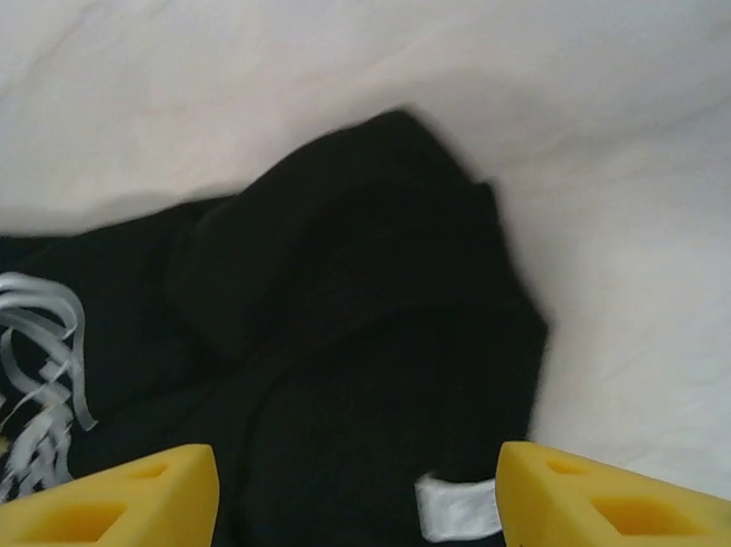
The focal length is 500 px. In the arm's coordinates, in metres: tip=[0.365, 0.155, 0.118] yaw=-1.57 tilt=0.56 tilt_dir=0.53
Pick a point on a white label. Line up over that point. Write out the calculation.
White label: pixel (459, 509)
Going straight down, the gripper lands at: (428, 385)
Offset right in the picture ~ 0.011 m
Offset up in the picture ~ -0.038 m
Picture right, in the arm's axes = (cos(yaw), sin(yaw)) = (cos(-1.57), sin(-1.57)) = (0.001, -1.000)
Picture up, in the arm's axes = (-sin(yaw), cos(yaw)) = (1.000, 0.001)
Move = offset right * picture right + offset up * picture up = 0.011 * (0.001, -1.000) + (-0.038) * (1.000, 0.001) = (-0.038, -0.011) m
Goal = tip + move = (0.365, 0.155) + (-0.038, -0.011) = (0.327, 0.144) m
Length of the move = sqrt((-0.038)**2 + (-0.011)**2) = 0.040 m
Lined up already (within 0.02 m)? 0.040 >= 0.02, so no
